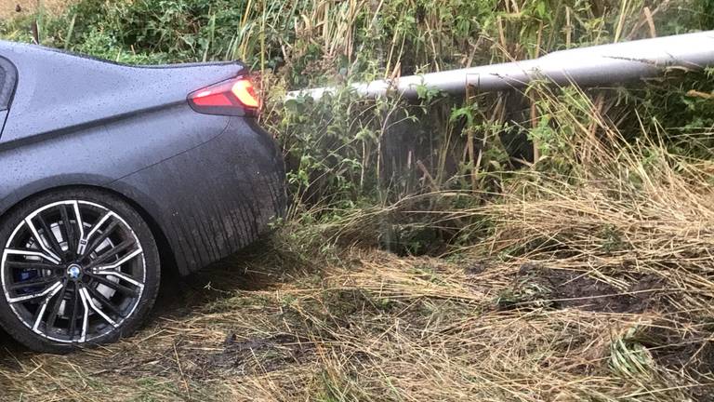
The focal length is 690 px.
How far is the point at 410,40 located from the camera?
14.9ft

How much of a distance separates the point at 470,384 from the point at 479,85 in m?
2.11

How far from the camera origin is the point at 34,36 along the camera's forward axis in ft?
20.8

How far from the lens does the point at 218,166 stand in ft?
11.0

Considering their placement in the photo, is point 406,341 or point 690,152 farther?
point 690,152

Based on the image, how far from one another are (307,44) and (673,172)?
2.57 m

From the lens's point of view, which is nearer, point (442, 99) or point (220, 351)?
point (220, 351)

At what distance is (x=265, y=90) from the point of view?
475cm

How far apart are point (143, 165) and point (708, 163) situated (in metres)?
2.86

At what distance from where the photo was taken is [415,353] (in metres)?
2.83

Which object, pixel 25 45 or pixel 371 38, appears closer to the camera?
pixel 25 45

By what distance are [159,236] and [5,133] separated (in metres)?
0.81

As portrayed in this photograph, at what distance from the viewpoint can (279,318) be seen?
3275 mm

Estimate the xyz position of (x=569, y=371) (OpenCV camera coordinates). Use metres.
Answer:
(0.79, 0.63, 2.55)

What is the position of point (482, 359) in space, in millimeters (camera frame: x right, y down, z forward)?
(498, 631, 2742)

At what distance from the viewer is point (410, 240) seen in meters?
4.14

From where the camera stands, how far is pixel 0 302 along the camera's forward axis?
2996mm

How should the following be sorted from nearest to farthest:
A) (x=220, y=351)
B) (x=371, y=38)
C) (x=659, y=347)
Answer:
(x=659, y=347) < (x=220, y=351) < (x=371, y=38)

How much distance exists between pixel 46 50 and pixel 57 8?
456 centimetres

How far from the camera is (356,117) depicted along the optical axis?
435 cm

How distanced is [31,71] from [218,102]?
862 mm

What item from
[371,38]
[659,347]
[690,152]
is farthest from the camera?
[371,38]

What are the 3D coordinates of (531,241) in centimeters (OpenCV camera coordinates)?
(92, 21, 364)
